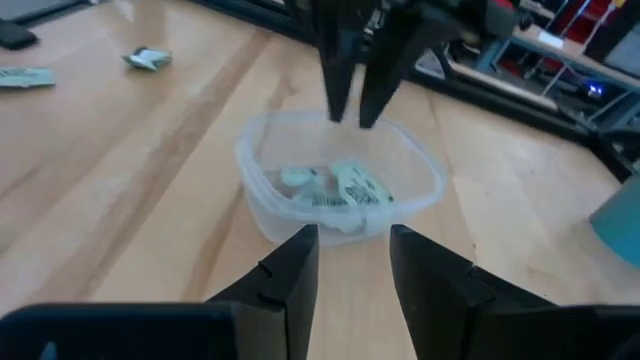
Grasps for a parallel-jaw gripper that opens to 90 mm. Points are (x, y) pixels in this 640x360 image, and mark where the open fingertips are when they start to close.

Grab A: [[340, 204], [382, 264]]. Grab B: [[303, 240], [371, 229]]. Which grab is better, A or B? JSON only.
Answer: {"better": "A", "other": "too_narrow"}

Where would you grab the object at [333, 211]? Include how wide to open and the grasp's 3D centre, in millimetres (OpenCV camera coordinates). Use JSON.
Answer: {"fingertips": [[357, 201], [417, 262]], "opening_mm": 60, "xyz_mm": [46, 35, 230]}

